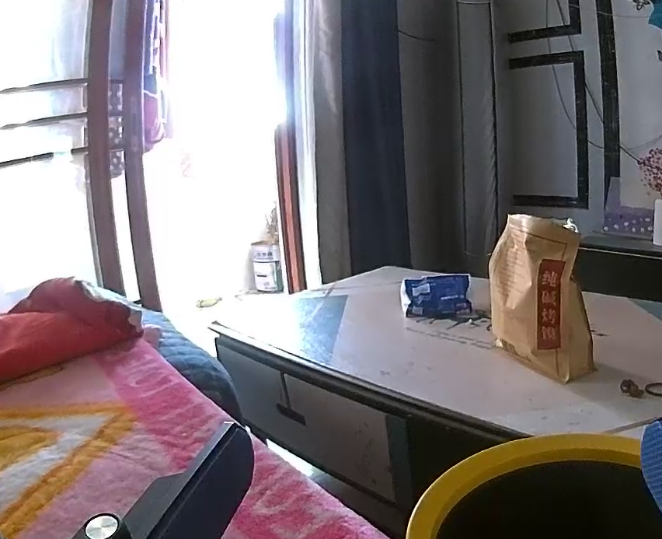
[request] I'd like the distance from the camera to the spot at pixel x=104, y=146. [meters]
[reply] 1.604 m
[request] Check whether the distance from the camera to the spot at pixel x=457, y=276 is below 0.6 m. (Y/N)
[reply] N
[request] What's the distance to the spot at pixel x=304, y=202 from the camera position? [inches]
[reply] 81.4 in
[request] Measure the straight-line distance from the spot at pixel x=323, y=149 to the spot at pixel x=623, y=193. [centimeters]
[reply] 139.0 cm
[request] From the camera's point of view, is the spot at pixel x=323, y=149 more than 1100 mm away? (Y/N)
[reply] Y
